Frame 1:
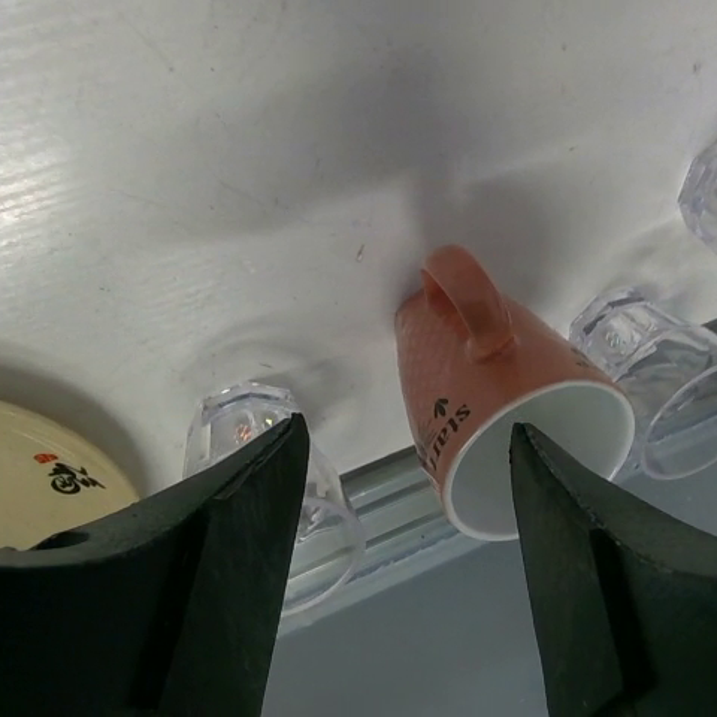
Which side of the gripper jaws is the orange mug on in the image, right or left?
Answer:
right
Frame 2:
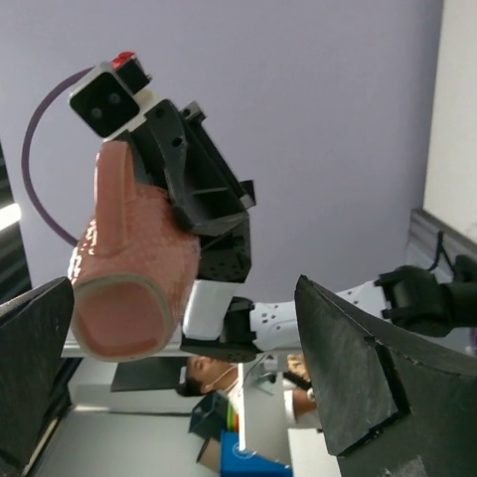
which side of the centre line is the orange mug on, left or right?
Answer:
left
